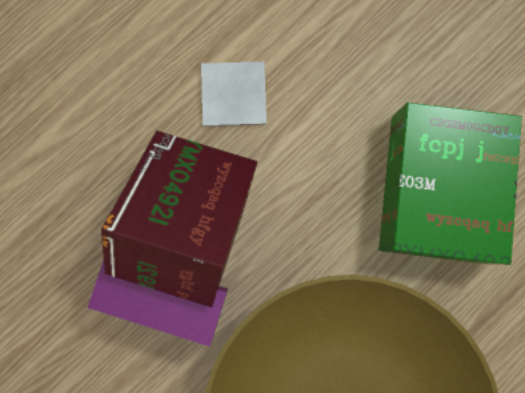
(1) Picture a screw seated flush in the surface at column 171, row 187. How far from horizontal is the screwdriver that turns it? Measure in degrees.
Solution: 56 degrees.
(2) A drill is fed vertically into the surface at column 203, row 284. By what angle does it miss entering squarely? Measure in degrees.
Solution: 56 degrees.
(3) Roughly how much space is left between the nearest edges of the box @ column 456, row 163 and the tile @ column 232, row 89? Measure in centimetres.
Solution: 8.9 centimeters.
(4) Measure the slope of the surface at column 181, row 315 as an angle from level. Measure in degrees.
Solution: 0 degrees.
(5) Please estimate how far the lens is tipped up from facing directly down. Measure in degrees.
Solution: 7 degrees.
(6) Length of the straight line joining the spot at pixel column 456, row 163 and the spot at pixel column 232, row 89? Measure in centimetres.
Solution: 16.0 centimeters.
